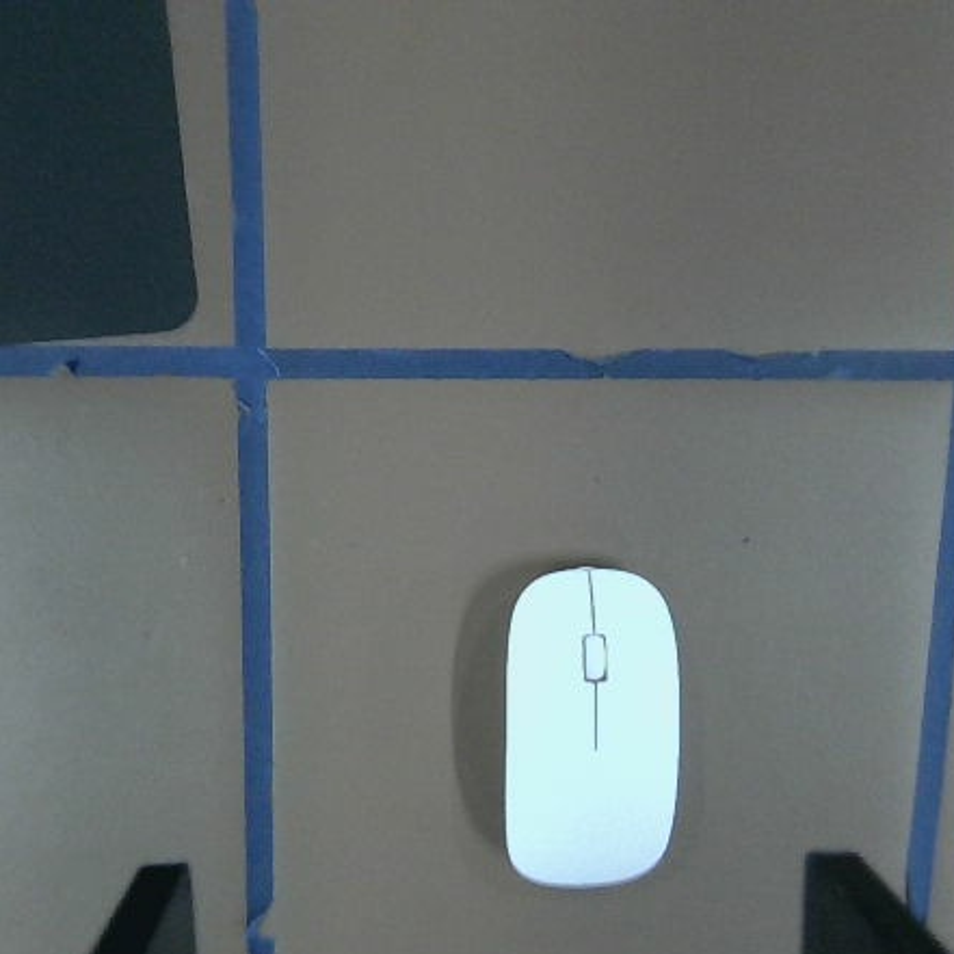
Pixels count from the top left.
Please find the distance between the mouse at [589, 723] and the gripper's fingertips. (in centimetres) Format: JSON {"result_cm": 17.3}
